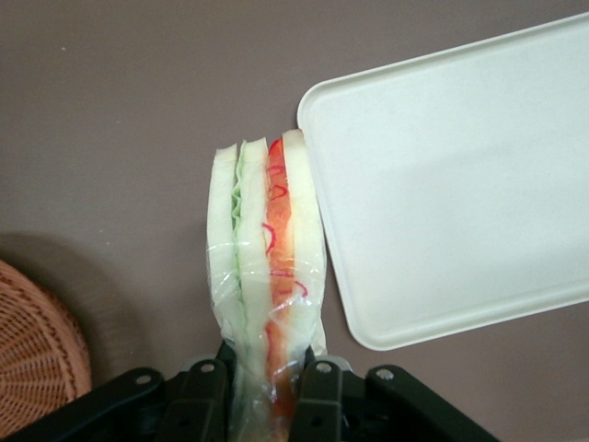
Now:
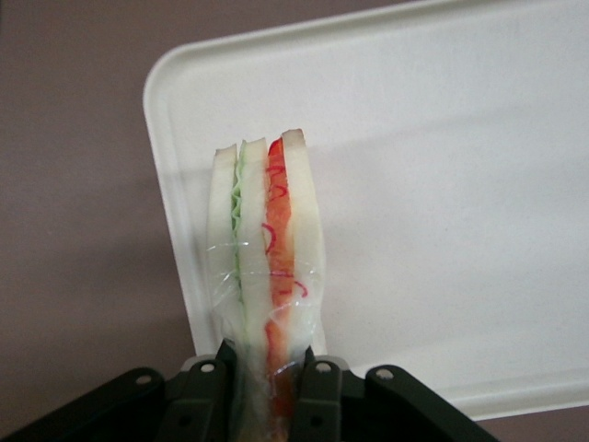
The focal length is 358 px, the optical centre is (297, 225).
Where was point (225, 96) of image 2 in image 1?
[346, 110]
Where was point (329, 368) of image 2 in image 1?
on the gripper
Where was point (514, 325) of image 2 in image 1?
[550, 247]
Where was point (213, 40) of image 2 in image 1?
[339, 76]
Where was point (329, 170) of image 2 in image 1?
[416, 153]
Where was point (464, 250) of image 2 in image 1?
[510, 198]
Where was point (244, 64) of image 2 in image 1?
[357, 89]
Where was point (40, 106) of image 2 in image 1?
[223, 125]
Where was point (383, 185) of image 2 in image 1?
[453, 159]
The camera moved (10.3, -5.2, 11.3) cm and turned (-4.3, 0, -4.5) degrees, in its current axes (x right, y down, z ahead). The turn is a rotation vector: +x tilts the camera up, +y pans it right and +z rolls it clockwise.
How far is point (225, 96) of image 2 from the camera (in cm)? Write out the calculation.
In image 1: (346, 110)
Lens distortion: small
Without the rotation = (346, 110) rotated by (4.3, 0, 4.5) degrees = (358, 84)
Shift in x = 358 − 225 = 133 px
Pixels from centre = 358 − 297 = 61 px
Depth = (focal length × move right − pixels from centre × move ahead) ÷ shift = (358 × 10.3 − 61 × 11.3) ÷ 133 = (3687.4 − 689.3) ÷ 133 = 2998.1 ÷ 133 = 22.5 cm
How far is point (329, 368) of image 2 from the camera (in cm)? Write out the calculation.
In image 1: it moves with the camera, so can't triangulate
Estimated depth ≈ 11.6 cm
